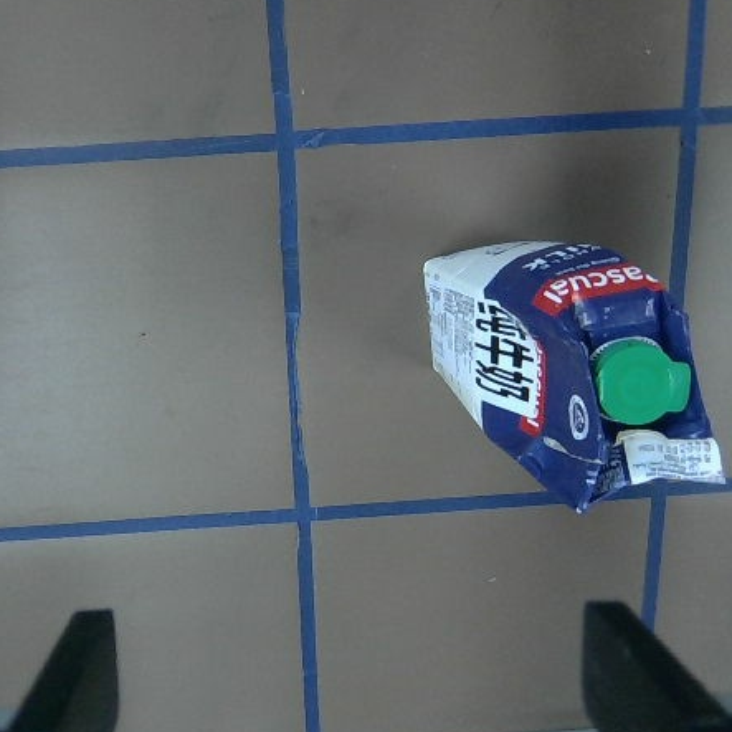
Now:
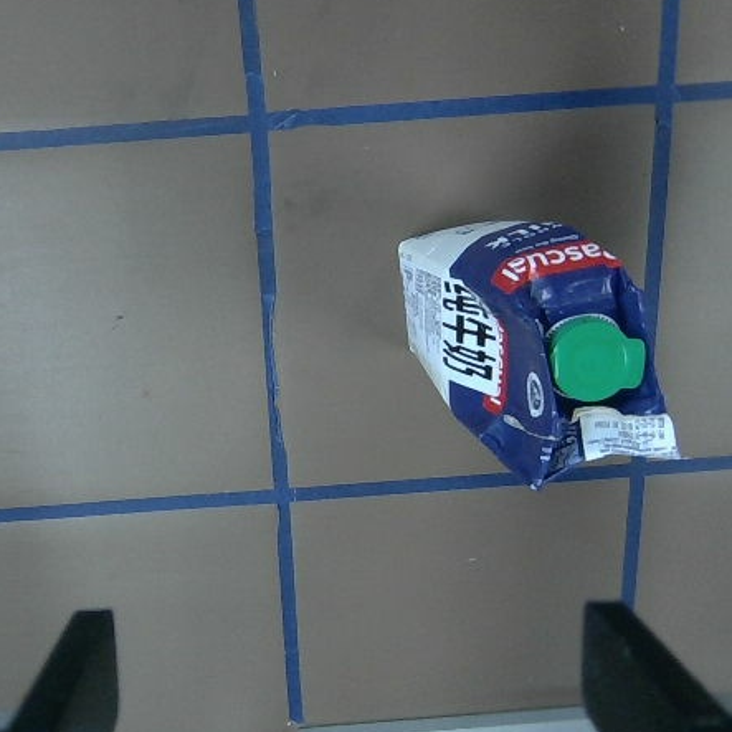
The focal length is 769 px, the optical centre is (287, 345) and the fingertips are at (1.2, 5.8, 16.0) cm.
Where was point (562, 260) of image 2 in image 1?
[605, 282]
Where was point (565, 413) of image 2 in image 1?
[610, 437]
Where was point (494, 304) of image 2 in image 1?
[535, 326]
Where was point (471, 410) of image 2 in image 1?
[507, 432]
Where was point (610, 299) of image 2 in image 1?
[653, 323]
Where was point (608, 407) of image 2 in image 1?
[653, 430]
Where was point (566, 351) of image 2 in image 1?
[612, 374]
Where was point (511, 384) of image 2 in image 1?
[550, 406]
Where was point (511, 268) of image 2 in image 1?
[553, 290]
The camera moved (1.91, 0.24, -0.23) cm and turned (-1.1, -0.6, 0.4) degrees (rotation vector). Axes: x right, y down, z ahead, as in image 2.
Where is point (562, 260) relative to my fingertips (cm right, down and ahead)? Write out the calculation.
In image 1: (605, 282)
Lens distortion: small
With the camera's turn undone = (605, 282) rotated by (1.1, 0.6, -0.4) degrees = (615, 265)
Disparity in x = 615 - 562 = 53 px
Pixels from centre = 615 - 287 = 328 px
Depth = (focal length * move right - pixels from centre * move ahead) / disparity = (769 * 1.91 - 328 * (-0.23)) / 53 = (1468.79 - (-75.44)) / 53 = 1544.23 / 53 = 29.1 cm
Right of the camera = (x - centre x) * depth / focal length = (562 - 287) * 29.1 / 769 = 10.4 cm
Down from the camera = (y - centre y) * depth / focal length = (260 - 345) * 29.1 / 769 = -3.2 cm
From the fingertips = (right, down, depth) - fingertips = (10.4, -3.2, 29.1) - (1.2, 5.8, 16.0) = (9.2, -9.0, 13.1) cm
Would closing now pinch that exact spot? no
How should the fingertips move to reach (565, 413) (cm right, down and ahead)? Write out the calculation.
In image 1: (610, 437)
Lens distortion: small
With the camera's turn undone = (610, 437) rotated by (1.1, 0.6, -0.4) degrees = (619, 420)
Disparity in x = 619 - 565 = 54 px
Pixels from centre = 619 - 287 = 332 px
Depth = (focal length * move right - pixels from centre * move ahead) / disparity = (769 * 1.91 - 332 * (-0.23)) / 54 = (1468.79 - (-76.36)) / 54 = 1545.15 / 54 = 28.6 cm
Right of the camera = (x - centre x) * depth / focal length = (565 - 287) * 28.6 / 769 = 10.3 cm
Down from the camera = (y - centre y) * depth / focal length = (413 - 345) * 28.6 / 769 = 2.5 cm
From the fingertips = (right, down, depth) - fingertips = (10.3, 2.5, 28.6) - (1.2, 5.8, 16.0) = (9.1, -3.3, 12.6) cm
Would closing now pinch that exact spot? no
